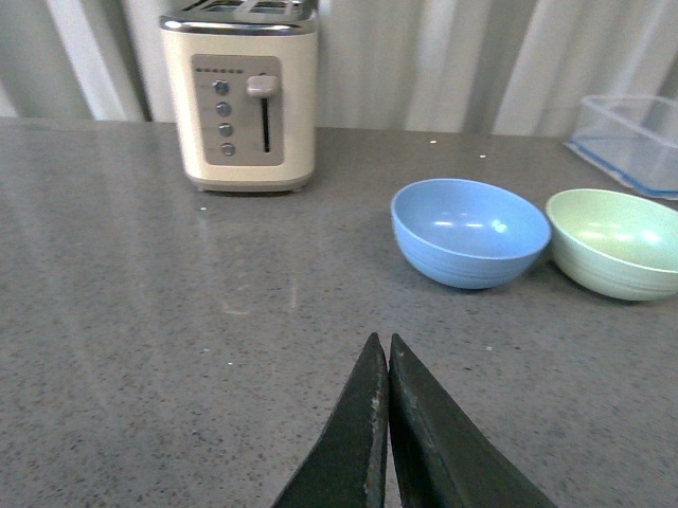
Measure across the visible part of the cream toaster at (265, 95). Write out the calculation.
True size ≈ 14.3 cm
Edge pixels: (173, 95), (315, 95)
Size in pixels = 315 − 173 = 142 px
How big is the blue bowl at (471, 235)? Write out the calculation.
True size ≈ 13.0 cm
Edge pixels: (394, 233), (550, 233)
Size in pixels = 550 − 394 = 156 px
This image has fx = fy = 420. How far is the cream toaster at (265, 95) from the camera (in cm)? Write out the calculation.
Distance from the camera = focal length × true size ÷ size in pixels = 420 × 14.3 ÷ 142 = 42.3 cm
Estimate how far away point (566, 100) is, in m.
0.703
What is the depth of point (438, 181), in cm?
41.8
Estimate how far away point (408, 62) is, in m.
0.659
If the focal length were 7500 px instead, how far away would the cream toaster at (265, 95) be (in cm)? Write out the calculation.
Distance from the camera = focal length × true size ÷ size in pixels = 7500 × 14.3 ÷ 142 = 755.3 cm
